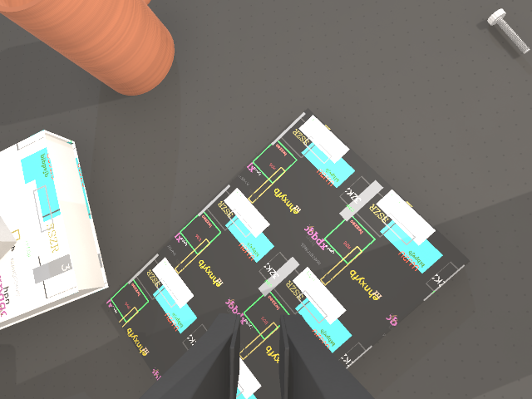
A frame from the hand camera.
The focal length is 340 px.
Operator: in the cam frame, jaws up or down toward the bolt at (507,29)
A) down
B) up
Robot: B
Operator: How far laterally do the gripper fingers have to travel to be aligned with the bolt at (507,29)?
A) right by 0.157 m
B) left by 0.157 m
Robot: A
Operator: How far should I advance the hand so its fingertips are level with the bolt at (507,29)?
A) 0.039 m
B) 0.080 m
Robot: B
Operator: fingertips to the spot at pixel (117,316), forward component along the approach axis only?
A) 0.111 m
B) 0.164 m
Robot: A
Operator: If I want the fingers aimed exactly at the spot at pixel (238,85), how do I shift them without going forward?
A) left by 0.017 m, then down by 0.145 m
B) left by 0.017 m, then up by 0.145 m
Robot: B
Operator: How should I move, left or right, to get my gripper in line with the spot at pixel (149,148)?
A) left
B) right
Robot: A
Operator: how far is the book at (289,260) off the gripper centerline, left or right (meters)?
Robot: right by 0.019 m
